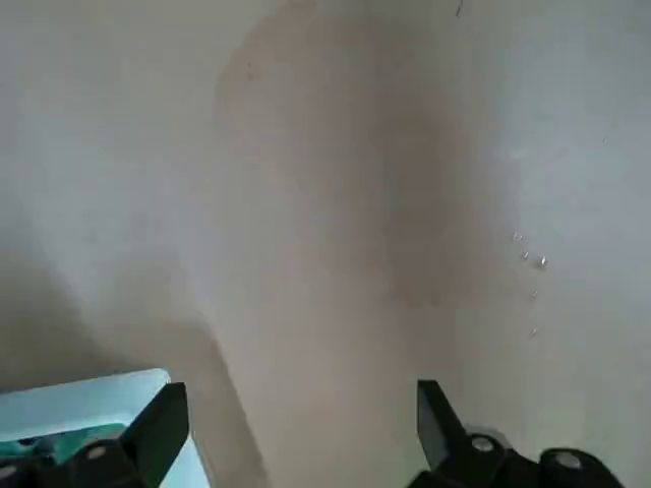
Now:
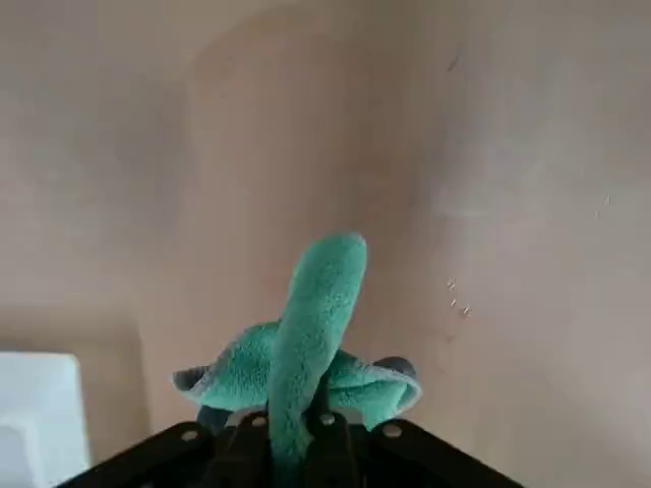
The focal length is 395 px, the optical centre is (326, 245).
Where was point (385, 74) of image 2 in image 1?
[394, 34]
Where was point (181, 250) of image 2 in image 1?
[239, 247]
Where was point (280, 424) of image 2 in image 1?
on the gripper
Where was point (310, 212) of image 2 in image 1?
[352, 186]
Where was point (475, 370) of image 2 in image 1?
[569, 329]
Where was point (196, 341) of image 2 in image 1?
[269, 337]
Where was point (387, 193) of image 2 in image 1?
[423, 150]
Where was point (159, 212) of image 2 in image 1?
[214, 214]
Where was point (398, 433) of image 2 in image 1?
on the gripper
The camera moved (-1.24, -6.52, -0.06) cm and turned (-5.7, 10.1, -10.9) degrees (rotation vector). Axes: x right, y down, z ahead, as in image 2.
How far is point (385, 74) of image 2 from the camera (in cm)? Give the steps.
Same point in image 1: (394, 34)
Lens distortion: small
Corrected for the turn = (394, 34) rotated by (5.7, -10.1, 10.9) degrees = (370, -2)
Disparity in y = -2 - 74 = -76 px
Pixels from centre = -2 - 245 = -247 px
Depth = (focal length · move down - pixels from centre · move ahead) / disparity = (395 · (-6.52) - (-247) · (-0.06)) / (-76) = (-2575.4 - 14.82) / (-76) = -2590.22 / (-76) = 34.1 cm
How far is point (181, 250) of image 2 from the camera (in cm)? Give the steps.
Same point in image 1: (239, 247)
Lens distortion: small
Corrected for the turn = (239, 247) rotated by (5.7, -10.1, 10.9) degrees = (167, 182)
Disparity in y = 182 - 250 = -68 px
Pixels from centre = 182 - 245 = -63 px
Depth = (focal length · move down - pixels from centre · move ahead) / disparity = (395 · (-6.52) - (-63) · (-0.06)) / (-68) = (-2575.4 - 3.78) / (-68) = -2579.18 / (-68) = 37.9 cm
